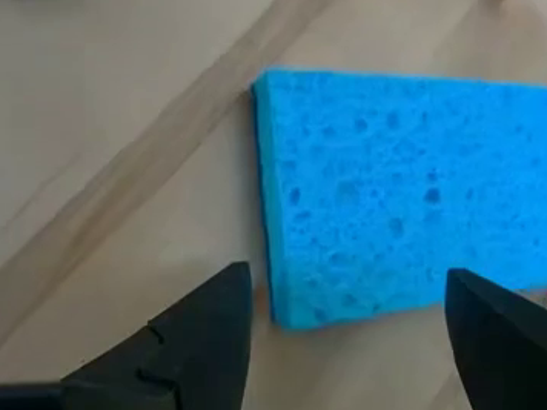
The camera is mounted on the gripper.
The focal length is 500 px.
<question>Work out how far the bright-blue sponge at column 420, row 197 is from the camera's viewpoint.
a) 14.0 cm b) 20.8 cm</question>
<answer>a)</answer>
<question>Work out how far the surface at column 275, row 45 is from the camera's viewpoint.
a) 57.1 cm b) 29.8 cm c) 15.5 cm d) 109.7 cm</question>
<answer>c)</answer>
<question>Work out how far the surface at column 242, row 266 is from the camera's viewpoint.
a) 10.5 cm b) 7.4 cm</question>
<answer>a)</answer>
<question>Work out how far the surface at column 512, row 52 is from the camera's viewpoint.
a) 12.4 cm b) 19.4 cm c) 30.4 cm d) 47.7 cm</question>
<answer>b)</answer>
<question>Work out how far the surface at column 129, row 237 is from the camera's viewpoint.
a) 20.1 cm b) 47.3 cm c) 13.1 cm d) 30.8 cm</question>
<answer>c)</answer>
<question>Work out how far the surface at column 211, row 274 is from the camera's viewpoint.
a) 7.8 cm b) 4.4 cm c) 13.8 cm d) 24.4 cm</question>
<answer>c)</answer>
